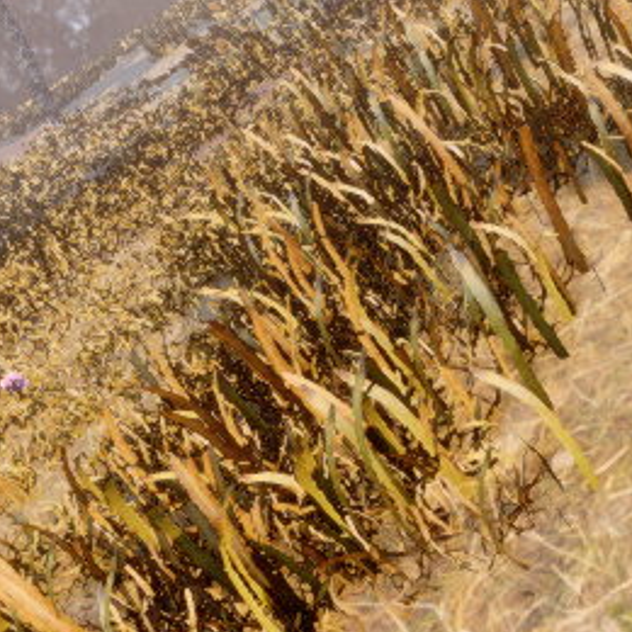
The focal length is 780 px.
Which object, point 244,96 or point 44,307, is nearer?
point 44,307

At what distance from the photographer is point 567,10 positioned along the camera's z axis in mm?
9826

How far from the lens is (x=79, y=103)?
4482cm

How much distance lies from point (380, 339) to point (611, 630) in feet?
7.54

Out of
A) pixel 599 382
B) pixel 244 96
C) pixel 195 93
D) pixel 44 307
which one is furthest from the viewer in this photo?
pixel 195 93

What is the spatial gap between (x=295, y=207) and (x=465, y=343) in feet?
8.34

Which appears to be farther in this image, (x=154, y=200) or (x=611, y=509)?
(x=154, y=200)

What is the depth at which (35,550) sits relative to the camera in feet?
20.1

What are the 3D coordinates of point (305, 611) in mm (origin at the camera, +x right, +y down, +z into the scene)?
(-35, 1483, 3921)

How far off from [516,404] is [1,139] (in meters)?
50.8

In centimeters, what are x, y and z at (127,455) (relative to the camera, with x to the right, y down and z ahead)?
(-130, 100, 572)

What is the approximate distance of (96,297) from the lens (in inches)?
468

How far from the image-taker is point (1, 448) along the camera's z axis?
8.99 m

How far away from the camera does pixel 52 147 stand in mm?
31636

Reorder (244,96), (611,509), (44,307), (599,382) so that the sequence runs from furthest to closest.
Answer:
(244,96)
(44,307)
(599,382)
(611,509)

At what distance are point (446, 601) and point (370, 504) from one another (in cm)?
87

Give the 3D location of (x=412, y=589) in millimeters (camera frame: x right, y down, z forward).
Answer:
(488, 1346, 3782)

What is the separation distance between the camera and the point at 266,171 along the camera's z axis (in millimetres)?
11007

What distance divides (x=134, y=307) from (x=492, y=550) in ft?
26.8

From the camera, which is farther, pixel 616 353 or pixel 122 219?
pixel 122 219

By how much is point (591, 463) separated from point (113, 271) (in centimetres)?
1033

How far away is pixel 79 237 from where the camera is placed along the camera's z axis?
581 inches

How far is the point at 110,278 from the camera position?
1166 cm
